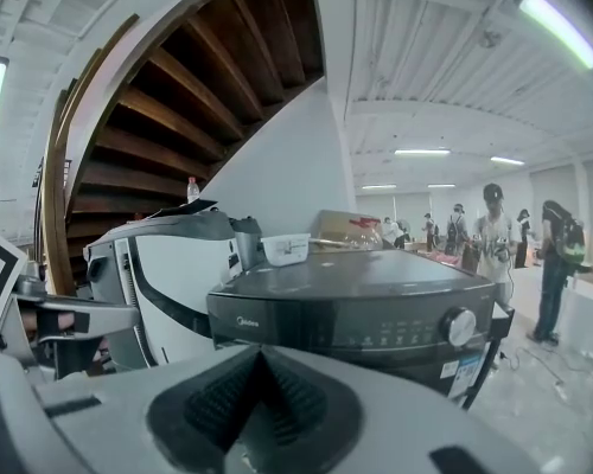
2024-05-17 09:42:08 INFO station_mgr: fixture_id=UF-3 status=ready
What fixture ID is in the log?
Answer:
UF-3
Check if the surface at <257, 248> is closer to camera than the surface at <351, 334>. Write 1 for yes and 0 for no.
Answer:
0
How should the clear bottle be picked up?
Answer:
Grip it gently around its sides so it doesn't get crushed or tip over.
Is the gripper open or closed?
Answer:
I can't tell for sure, because no gripper fingers are clearly visible here.
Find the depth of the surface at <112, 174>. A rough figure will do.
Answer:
820 millimeters
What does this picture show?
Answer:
A wide-angle view of a bright indoor workspace with a dark Midea appliance up front, a wooden staircase at left and several people in the background at right.
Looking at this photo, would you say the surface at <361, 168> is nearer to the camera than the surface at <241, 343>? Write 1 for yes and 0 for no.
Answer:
0
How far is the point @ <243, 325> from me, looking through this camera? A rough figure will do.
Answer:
302 millimeters
